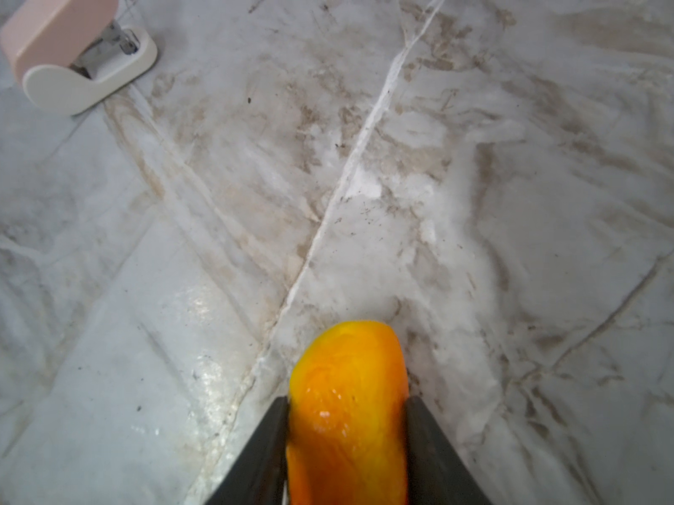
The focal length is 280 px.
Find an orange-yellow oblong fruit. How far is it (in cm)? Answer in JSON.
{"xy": [346, 463], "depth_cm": 7.8}
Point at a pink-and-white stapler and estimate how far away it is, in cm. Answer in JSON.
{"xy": [74, 57], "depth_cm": 14.3}
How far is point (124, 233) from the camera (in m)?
0.142
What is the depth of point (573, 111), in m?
0.146
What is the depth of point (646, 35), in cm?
15.5
